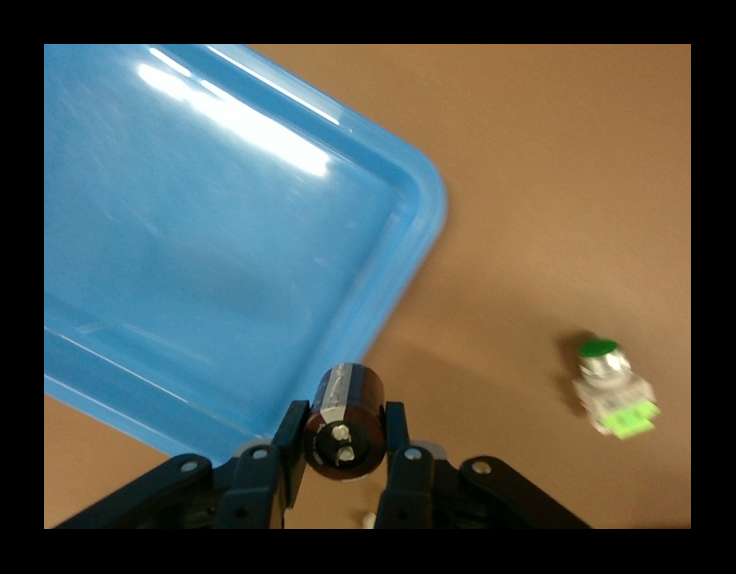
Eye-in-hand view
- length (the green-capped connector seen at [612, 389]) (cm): 7.0
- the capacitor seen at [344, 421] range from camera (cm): 13.7
